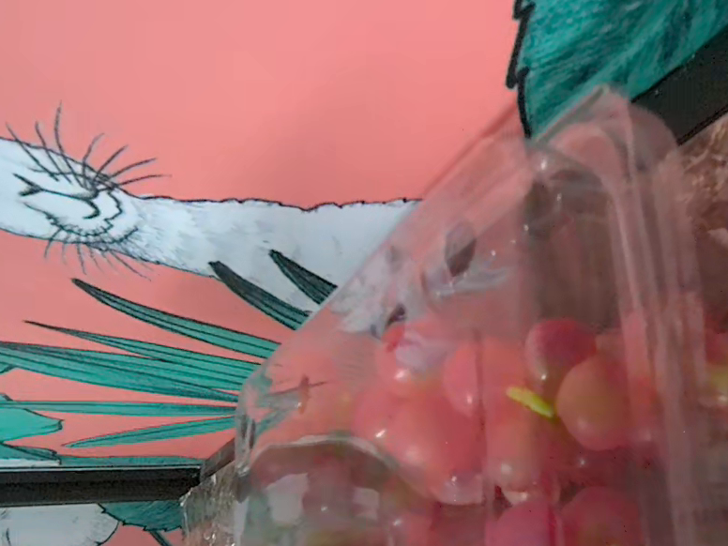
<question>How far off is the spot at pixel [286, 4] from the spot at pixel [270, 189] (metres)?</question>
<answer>0.086m</answer>
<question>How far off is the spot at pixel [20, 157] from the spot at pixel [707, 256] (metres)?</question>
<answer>0.221m</answer>
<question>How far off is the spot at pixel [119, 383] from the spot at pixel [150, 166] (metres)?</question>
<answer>0.259m</answer>
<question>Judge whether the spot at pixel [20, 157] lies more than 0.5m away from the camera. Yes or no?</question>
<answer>no</answer>
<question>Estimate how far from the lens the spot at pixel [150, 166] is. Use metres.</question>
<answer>0.257m</answer>
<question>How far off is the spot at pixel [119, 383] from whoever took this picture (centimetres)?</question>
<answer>47.9cm</answer>
